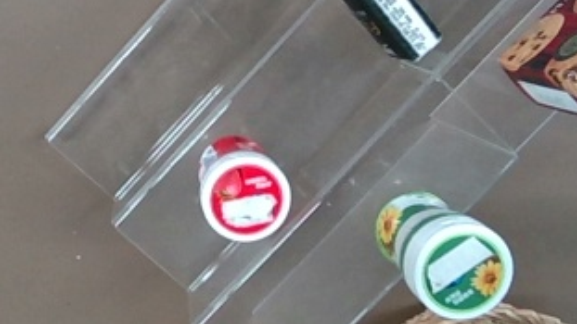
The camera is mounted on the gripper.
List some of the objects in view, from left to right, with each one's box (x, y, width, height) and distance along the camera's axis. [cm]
white jar: [199, 135, 92, 108]; 39.3 cm
white jar: [377, 193, 137, 127]; 36.5 cm

